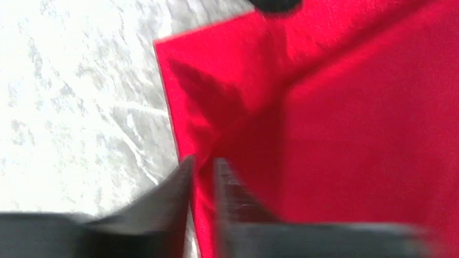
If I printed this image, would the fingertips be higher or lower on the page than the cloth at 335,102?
Lower.

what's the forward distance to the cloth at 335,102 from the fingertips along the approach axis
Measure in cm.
4 centimeters.

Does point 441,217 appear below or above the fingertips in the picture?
Below.

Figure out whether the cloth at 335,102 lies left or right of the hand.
Right.

